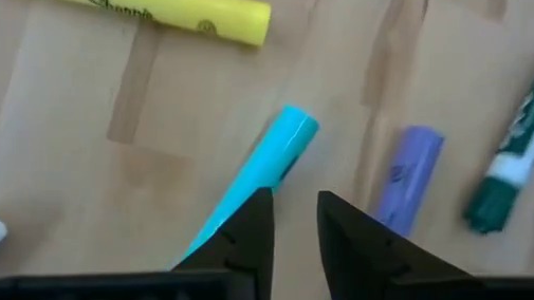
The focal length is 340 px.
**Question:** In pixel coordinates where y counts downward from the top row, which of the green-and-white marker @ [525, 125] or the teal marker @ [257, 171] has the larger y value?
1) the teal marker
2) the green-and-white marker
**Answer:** 1) the teal marker

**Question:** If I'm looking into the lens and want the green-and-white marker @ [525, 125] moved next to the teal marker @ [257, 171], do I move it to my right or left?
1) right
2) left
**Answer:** 1) right

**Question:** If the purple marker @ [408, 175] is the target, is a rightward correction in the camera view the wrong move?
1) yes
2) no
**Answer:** 2) no

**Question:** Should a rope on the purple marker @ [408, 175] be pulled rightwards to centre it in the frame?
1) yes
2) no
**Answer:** 2) no

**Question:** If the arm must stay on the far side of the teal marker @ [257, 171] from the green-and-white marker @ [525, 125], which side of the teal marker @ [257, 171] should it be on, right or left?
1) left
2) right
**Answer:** 1) left

